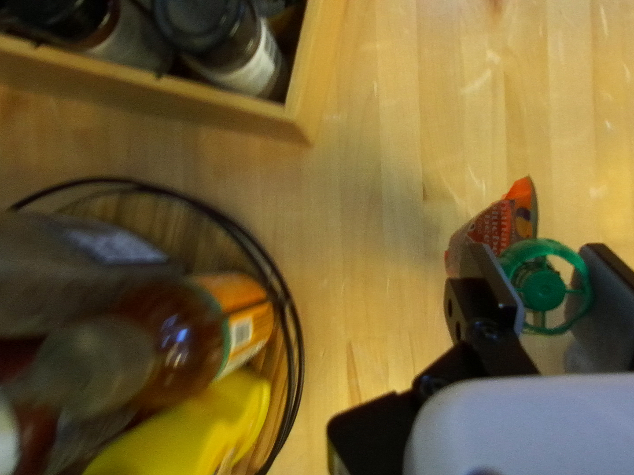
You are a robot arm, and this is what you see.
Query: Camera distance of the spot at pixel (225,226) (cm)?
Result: approximately 30.9 centimeters
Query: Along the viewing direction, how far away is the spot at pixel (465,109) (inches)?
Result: approximately 12.0 inches
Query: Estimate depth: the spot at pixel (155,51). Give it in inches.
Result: approximately 11.0 inches
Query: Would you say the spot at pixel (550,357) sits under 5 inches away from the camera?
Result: no
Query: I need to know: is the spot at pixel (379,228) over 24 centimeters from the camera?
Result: yes
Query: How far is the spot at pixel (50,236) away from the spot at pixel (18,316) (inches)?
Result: approximately 1.7 inches
